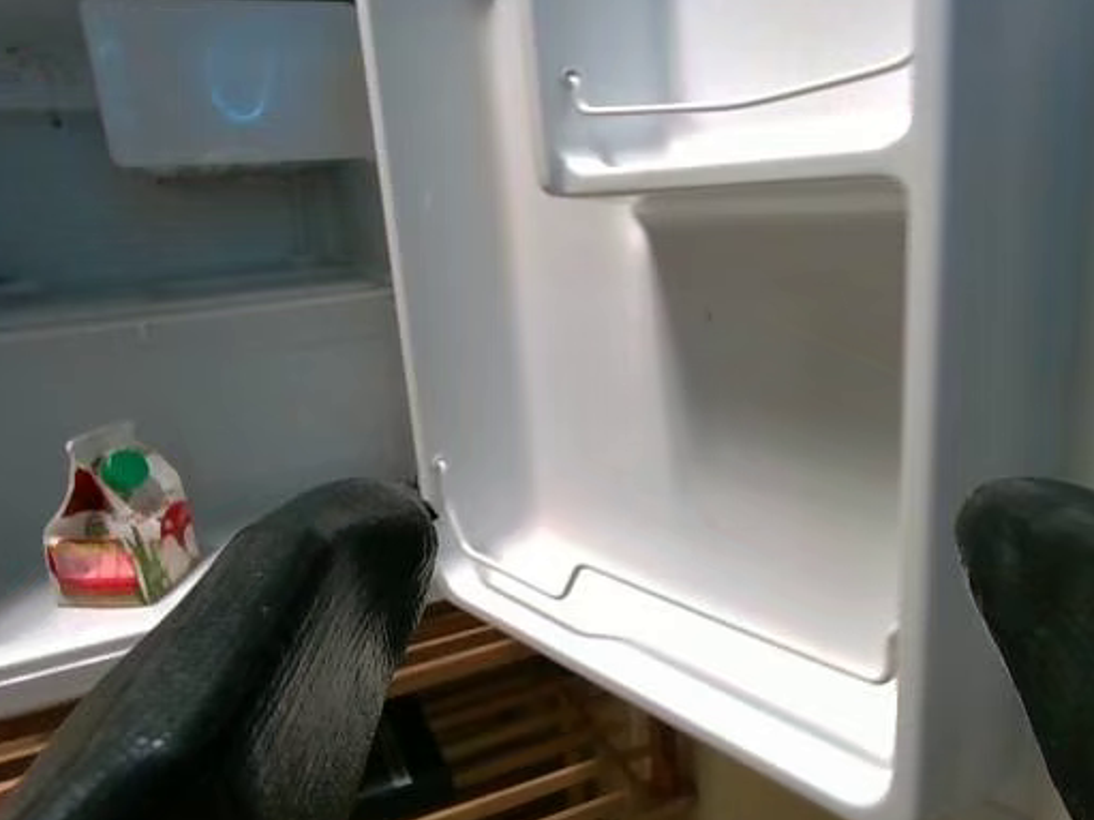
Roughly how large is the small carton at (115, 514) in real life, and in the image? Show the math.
Actual size ≈ 12.0 cm
Endpoints: (100, 428), (131, 605)
Size in pixels = √((131 − 100)² + (605 − 428)²) = 180 px
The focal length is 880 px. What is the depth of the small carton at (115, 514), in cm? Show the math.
Depth = focal length × actual size / size in pixels = 880 × 12.0 / 180 = 58.7 cm
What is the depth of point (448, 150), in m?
0.466
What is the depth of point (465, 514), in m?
0.499
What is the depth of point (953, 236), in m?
0.252
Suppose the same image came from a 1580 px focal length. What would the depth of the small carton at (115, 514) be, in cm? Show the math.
Depth = focal length × actual size / size in pixels = 1580 × 12.0 / 180 = 105.3 cm
